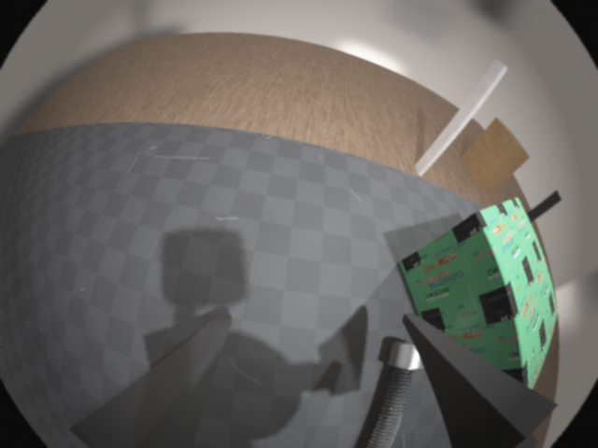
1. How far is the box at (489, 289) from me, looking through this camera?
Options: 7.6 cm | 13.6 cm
7.6 cm
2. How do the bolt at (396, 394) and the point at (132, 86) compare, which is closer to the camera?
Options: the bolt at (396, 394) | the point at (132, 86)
the bolt at (396, 394)
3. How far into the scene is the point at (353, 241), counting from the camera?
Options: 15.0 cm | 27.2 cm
15.0 cm
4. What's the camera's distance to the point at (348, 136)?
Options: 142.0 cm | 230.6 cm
142.0 cm
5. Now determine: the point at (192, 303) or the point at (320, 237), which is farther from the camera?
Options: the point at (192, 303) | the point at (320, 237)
the point at (320, 237)
